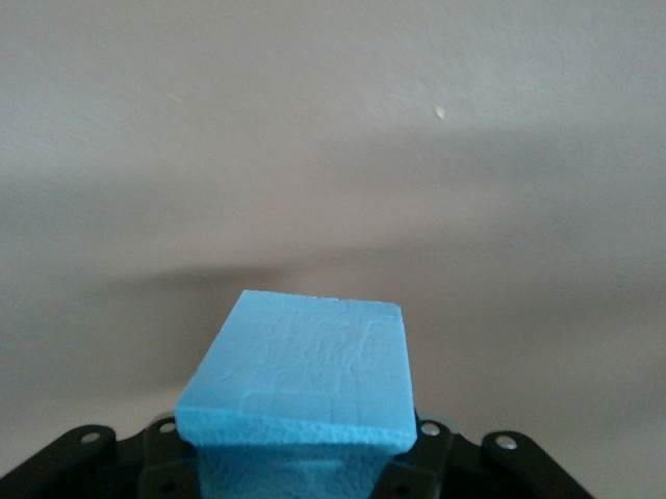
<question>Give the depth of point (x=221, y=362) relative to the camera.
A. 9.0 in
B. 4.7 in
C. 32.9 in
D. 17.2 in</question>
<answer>B</answer>
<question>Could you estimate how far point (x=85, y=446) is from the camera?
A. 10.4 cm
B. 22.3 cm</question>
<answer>A</answer>
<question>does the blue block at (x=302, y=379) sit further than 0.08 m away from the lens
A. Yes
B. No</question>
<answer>A</answer>
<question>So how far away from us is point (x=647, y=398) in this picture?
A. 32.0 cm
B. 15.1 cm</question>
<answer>A</answer>
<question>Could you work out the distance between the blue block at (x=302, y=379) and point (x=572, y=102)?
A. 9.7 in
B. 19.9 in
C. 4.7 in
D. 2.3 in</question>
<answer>A</answer>
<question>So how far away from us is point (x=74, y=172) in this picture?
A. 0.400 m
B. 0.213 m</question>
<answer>B</answer>
